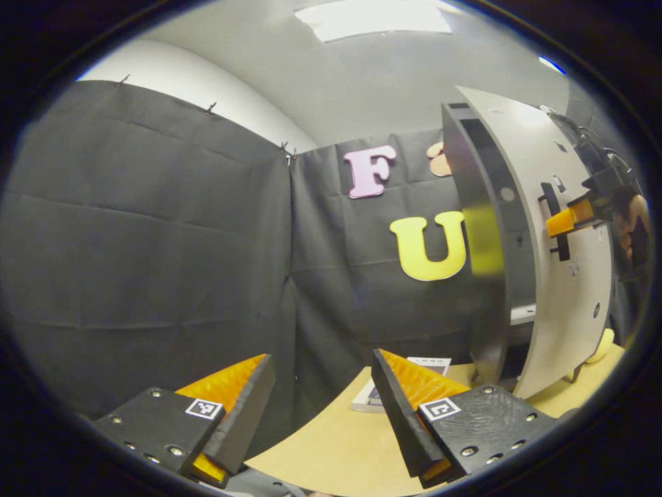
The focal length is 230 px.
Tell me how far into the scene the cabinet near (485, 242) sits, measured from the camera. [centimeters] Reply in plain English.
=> The cabinet near (485, 242) is at a depth of 47.2 cm.
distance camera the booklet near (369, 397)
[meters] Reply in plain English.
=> The range from the camera to the booklet near (369, 397) is 0.517 m.
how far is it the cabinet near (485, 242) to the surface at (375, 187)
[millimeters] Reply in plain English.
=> Going straight from the cabinet near (485, 242) to the surface at (375, 187) covers 731 mm.
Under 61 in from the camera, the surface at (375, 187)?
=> yes
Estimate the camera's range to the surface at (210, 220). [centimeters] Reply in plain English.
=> In camera coordinates, the surface at (210, 220) has a depth of 74.9 cm.
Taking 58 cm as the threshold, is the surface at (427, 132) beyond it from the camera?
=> yes
